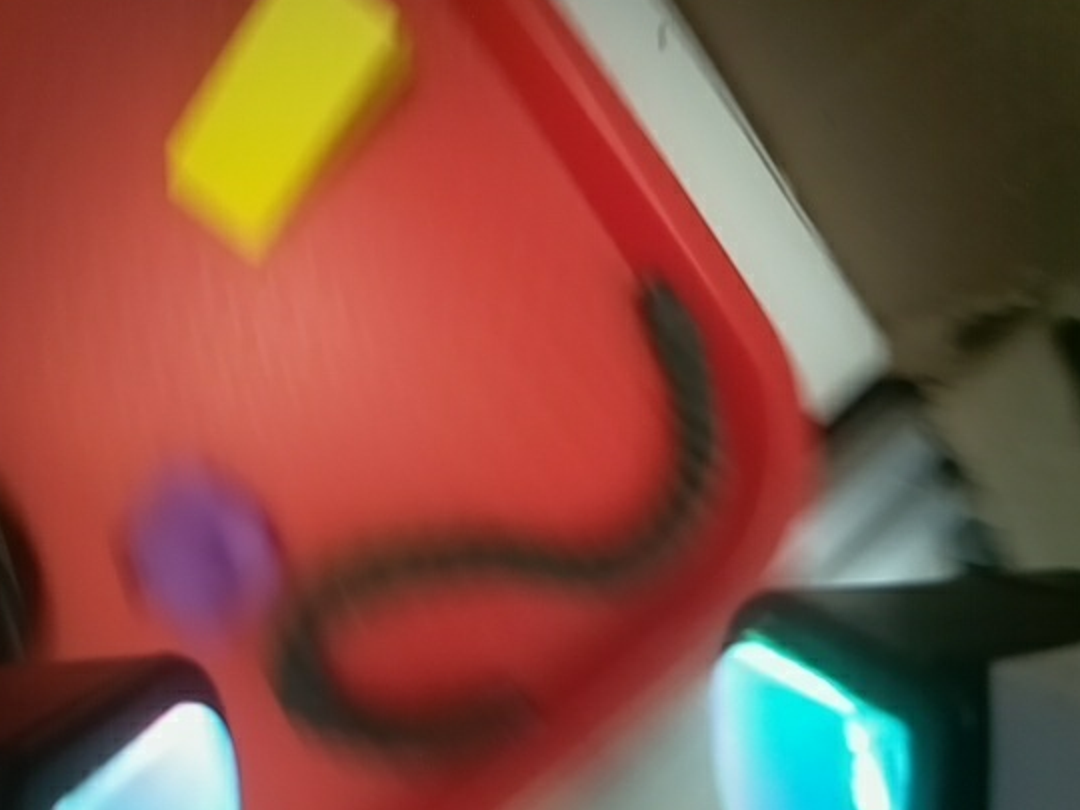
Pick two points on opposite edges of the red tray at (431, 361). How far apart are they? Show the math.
Real size ≈ 18.4 cm
Edges: (32, 536), (623, 107)
Size in pixels = √((623 - 32)² + (536 - 107)²) = 730 px
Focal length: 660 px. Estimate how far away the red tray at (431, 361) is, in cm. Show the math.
Distance from the camera = focal length × real size / size in pixels = 660 × 18.4 / 730 = 16.6 cm
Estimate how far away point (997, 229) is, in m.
0.16
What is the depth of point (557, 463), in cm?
17.7
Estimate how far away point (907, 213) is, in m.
0.18
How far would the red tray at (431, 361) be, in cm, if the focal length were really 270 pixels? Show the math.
Distance from the camera = focal length × real size / size in pixels = 270 × 18.4 / 730 = 6.8 cm
